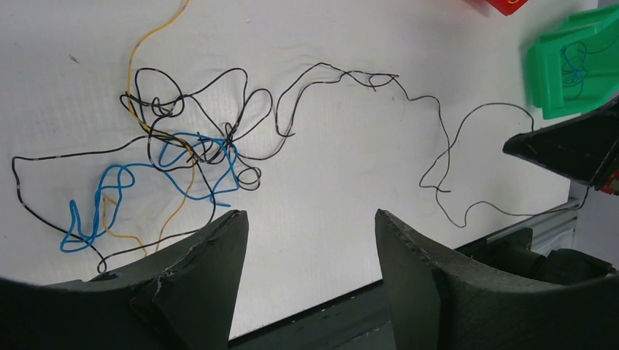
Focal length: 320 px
Of the surface at (397,254) and the surface at (513,257), which one is farther from the camera? That's the surface at (513,257).
Is the surface at (599,43) further away from the camera than the surface at (37,268)? (yes/no) yes
What depth does the camera see the surface at (528,70) at? Maybe 491 mm.
